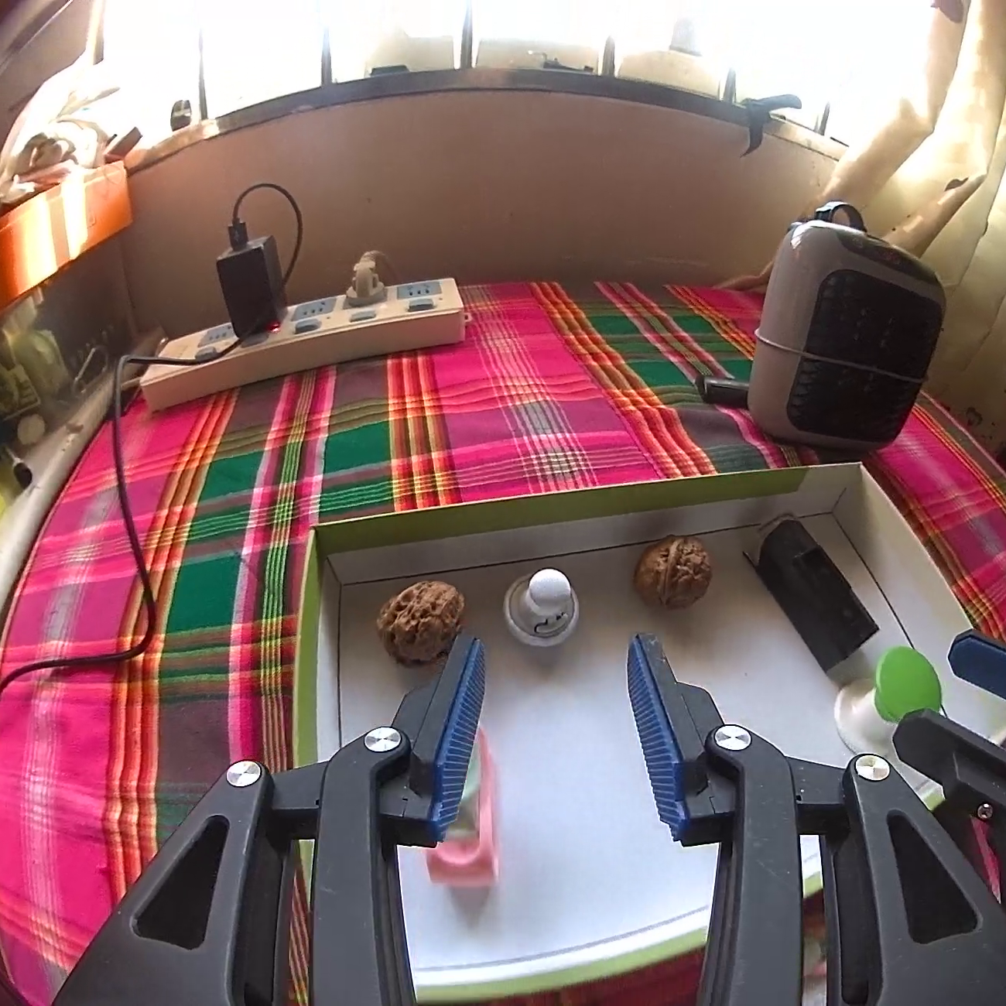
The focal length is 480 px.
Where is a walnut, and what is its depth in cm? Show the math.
Location: (672, 571)
Edges: (634, 572), (711, 572)
Apparent span = 711 − 634 = 77 px
Physical span ≈ 2.8 cm
Distance from the camera = focal length × physical span / apparent span = 480 × 2.8 / 77 = 17.5 cm
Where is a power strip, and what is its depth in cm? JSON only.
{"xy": [419, 316], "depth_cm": 28.8}
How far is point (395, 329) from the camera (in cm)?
28.8
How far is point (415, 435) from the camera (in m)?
0.235
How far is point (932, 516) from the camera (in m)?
0.231
